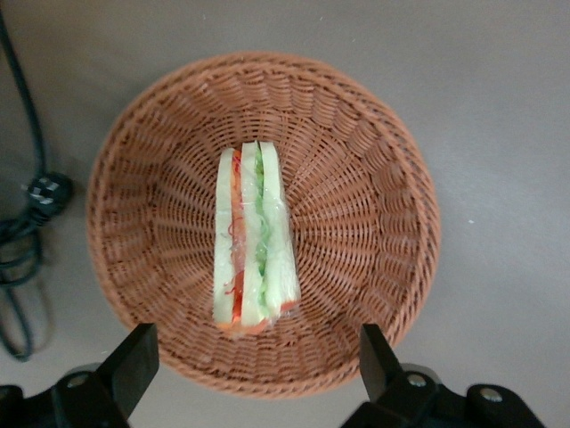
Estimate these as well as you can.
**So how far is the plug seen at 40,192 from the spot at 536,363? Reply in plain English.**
Close to 503 mm.

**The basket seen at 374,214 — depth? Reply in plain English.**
Somewhere near 309 mm.

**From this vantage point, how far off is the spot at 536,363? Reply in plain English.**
Roughly 336 mm.

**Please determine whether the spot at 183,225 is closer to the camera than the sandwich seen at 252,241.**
Nope.

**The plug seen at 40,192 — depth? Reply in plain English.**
The plug seen at 40,192 sits about 321 mm away.

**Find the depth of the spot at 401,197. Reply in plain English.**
Roughly 275 mm.

